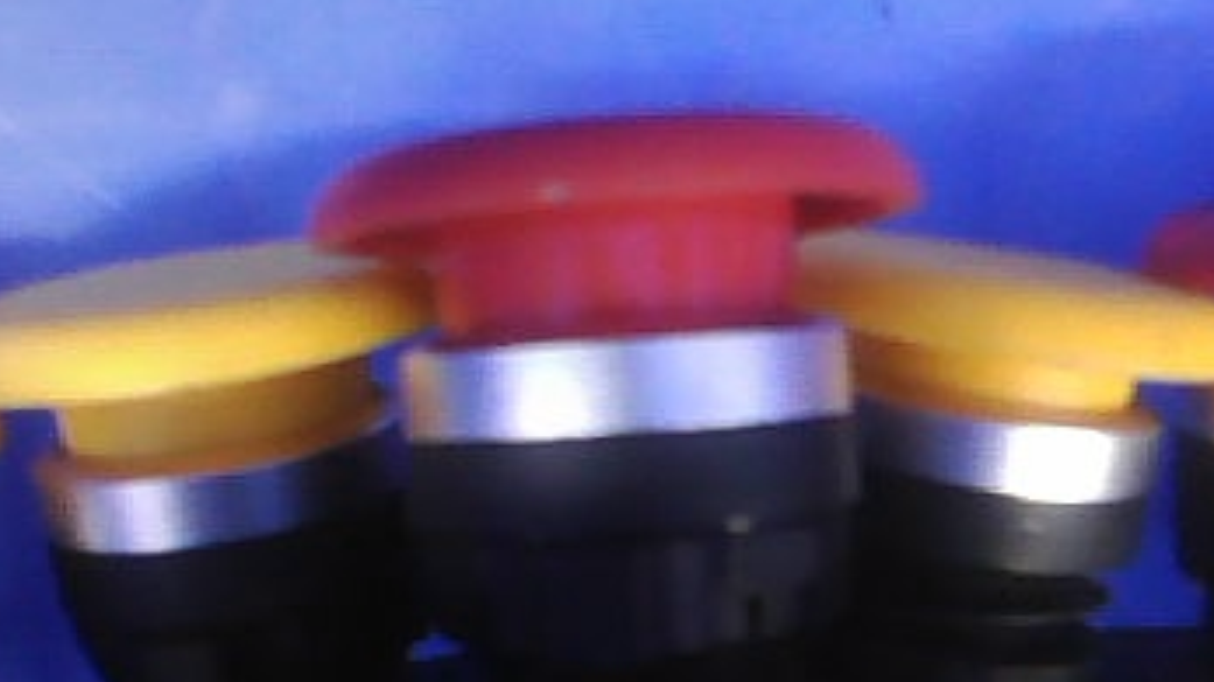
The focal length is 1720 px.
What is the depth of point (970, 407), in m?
0.123
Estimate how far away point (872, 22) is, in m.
0.151
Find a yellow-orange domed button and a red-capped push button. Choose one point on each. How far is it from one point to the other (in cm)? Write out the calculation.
Yellow-orange domed button: at (187, 361), depth ≈ 10.8 cm
Red-capped push button: at (655, 222), depth ≈ 9.4 cm
Difference in the image plane ≈ 2.9 cm
Depth difference = 10.8 − 9.4 = 1.4 cm
Straight-line distance = √(difference in the image plane² + depth difference²) = √(2.9² + 1.4²) = 3.2 cm
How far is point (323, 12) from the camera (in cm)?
14.3
